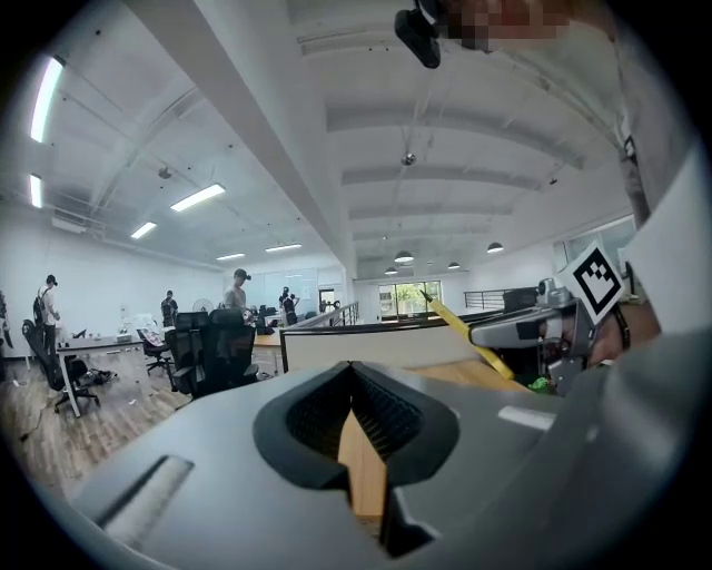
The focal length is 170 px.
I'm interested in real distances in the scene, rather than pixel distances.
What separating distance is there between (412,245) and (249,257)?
651.6cm

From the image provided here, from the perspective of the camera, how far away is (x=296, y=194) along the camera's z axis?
1.388 meters

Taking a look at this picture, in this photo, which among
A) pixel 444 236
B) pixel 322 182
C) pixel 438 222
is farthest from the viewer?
pixel 444 236

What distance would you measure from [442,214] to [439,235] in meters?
1.280

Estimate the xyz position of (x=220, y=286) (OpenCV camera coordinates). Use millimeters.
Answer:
(-5332, 129, 5699)

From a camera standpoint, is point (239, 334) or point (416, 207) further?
point (416, 207)

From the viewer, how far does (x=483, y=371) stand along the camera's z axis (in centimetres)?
73.0

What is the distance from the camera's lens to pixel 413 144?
245.2 cm

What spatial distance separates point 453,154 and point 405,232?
340.7 cm

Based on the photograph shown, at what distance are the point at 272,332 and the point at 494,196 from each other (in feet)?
21.657

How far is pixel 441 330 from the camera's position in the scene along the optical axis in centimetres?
96.5

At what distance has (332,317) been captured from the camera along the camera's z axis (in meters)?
2.509

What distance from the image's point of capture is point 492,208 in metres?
4.549

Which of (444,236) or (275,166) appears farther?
(444,236)

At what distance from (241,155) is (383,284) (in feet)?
19.450

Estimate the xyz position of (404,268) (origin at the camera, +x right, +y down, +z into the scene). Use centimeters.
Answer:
(207.5, -60.3, 671.0)

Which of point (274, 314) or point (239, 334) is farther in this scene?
point (274, 314)

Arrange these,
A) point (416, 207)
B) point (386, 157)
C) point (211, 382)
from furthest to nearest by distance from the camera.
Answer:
point (416, 207) → point (386, 157) → point (211, 382)

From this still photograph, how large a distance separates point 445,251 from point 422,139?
17.365 ft

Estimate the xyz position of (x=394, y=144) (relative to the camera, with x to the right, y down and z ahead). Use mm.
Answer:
(733, -2528, 2481)

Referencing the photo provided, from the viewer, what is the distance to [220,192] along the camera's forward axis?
1.894 metres

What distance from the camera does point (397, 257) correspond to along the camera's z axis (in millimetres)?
4724

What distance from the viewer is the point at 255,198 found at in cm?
352.7
